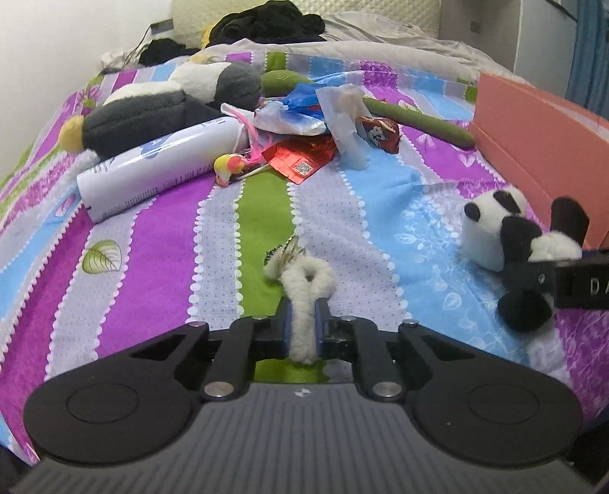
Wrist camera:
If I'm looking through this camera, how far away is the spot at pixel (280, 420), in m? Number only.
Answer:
0.050
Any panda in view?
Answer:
Yes.
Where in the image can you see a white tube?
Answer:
(160, 166)
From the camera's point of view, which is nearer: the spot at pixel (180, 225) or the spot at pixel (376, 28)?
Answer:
spot at pixel (180, 225)
